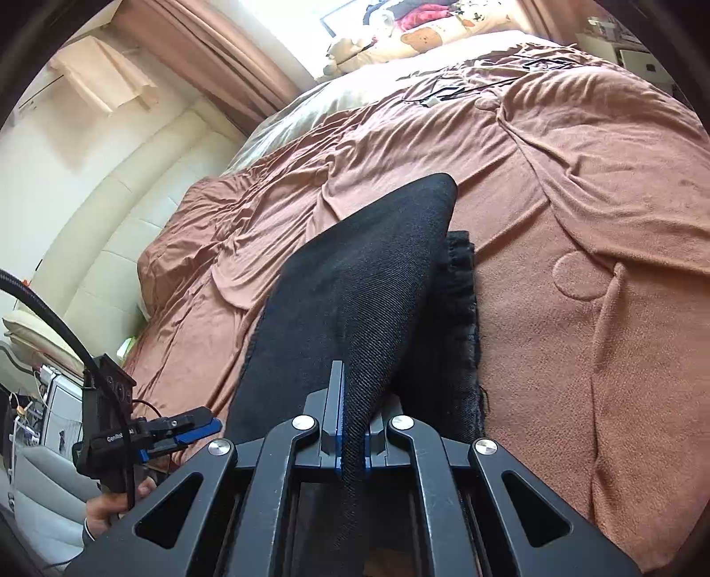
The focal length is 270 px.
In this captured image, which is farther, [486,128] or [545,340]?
[486,128]

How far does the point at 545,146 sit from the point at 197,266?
34.53 inches

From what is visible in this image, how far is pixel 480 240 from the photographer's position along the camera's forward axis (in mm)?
252

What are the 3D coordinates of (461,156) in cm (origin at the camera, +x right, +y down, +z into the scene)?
(15.7, -20.3, 34.1)

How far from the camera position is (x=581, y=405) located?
127mm

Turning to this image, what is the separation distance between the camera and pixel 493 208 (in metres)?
0.260

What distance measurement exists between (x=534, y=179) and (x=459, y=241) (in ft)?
0.435

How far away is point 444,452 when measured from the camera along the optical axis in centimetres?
6.4

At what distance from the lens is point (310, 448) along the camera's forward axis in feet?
0.236

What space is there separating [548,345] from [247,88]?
5.865ft

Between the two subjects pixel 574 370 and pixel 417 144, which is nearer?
pixel 574 370

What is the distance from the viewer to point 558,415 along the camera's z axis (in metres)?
0.136

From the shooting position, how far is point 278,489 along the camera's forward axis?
5.2 centimetres

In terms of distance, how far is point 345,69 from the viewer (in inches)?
45.23

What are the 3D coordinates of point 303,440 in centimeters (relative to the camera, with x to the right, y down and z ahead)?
(-1.4, 4.1, 7.3)

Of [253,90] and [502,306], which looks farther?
[253,90]

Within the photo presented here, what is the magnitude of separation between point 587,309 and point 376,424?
7.38 inches
